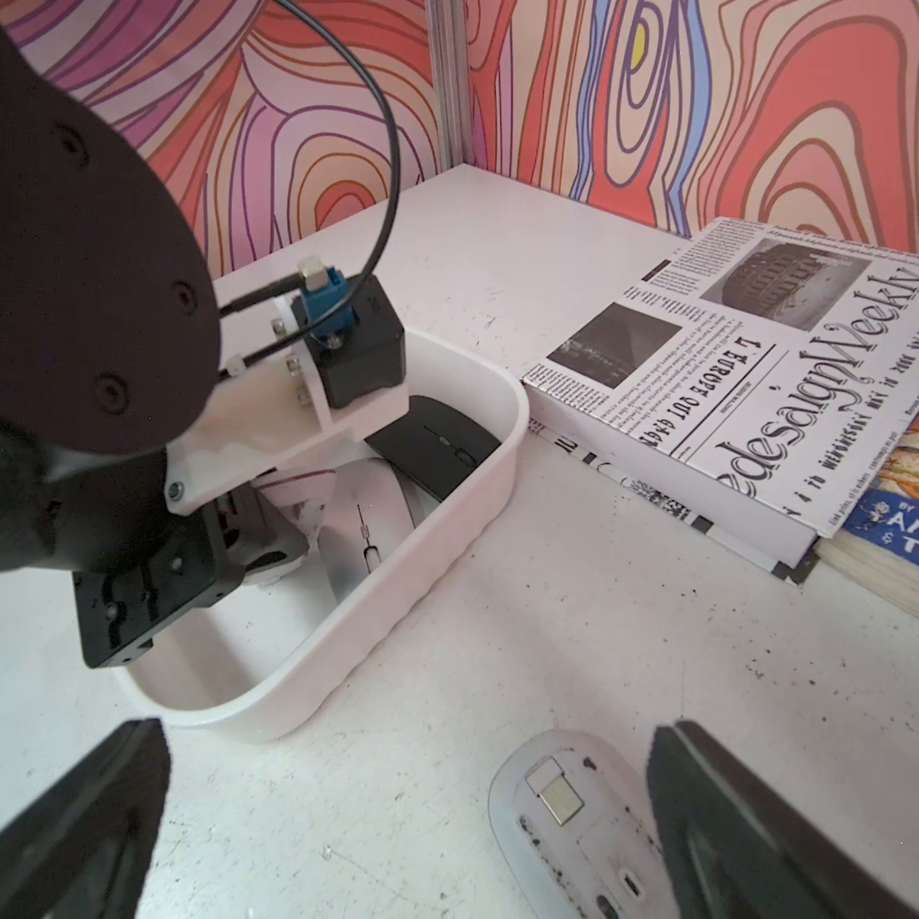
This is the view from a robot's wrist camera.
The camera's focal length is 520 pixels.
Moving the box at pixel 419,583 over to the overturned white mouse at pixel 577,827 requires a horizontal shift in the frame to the right.
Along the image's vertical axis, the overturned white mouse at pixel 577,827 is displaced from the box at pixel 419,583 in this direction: down.
